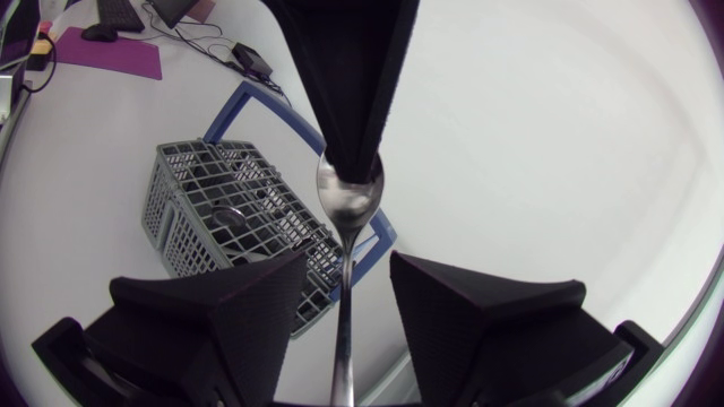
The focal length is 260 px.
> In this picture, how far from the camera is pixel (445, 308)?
6.5 centimeters, roughly.
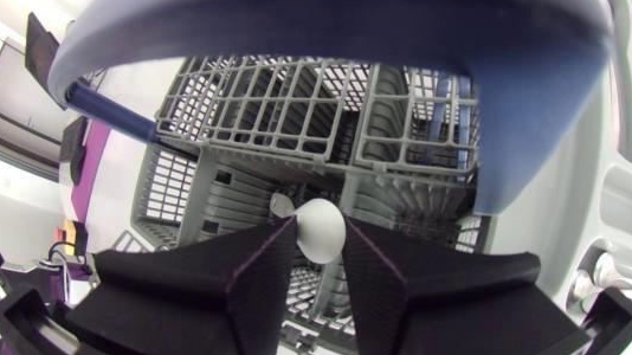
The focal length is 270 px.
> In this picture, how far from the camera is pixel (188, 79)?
17.8 centimeters, roughly.
